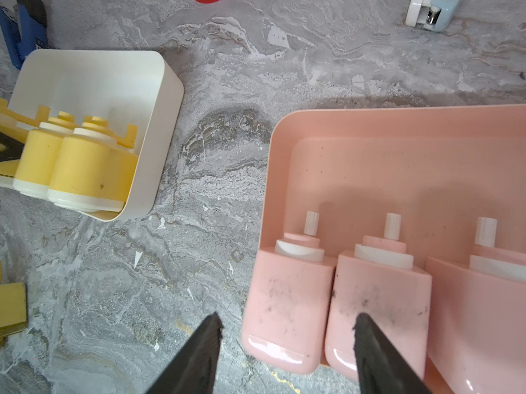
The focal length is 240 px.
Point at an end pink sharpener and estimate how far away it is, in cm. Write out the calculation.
Pixel: (286, 307)
Opposite edges: (250, 284), (330, 296)
Span in the image = √((330 - 250)² + (296 - 284)²) = 81 px
True span ≈ 5.2 cm
Depth = focal length × true span / span in the image = 240 × 5.2 / 81 = 15.4 cm
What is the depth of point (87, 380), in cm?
28.1
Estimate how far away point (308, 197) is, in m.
0.238
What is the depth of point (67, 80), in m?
0.378
